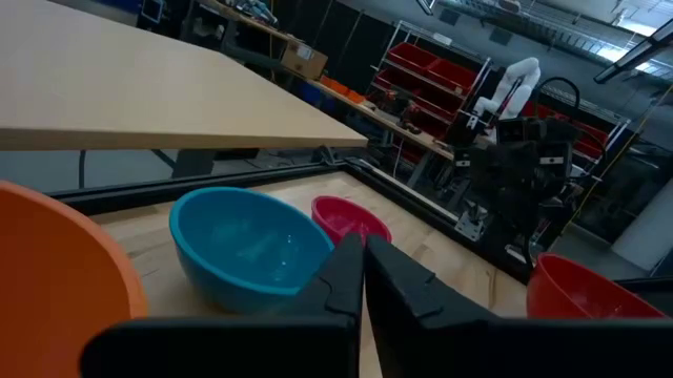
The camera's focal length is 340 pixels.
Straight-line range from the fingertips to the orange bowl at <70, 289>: 170mm.
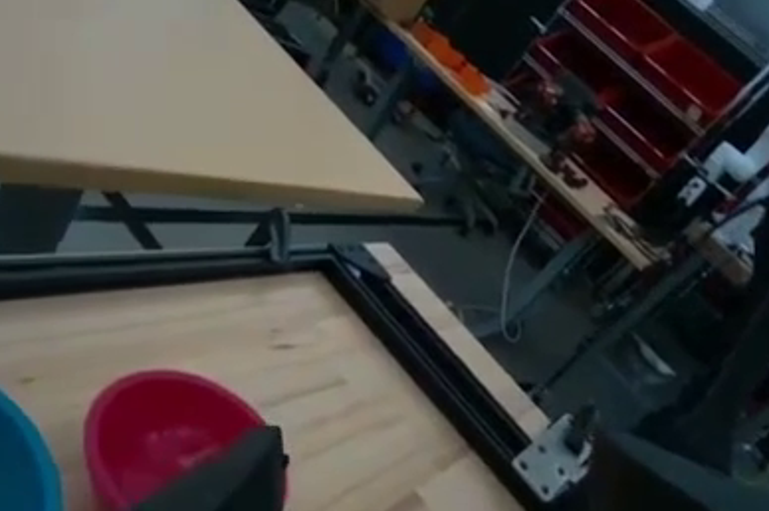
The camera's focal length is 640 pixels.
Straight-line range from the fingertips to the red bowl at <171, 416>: 306mm.
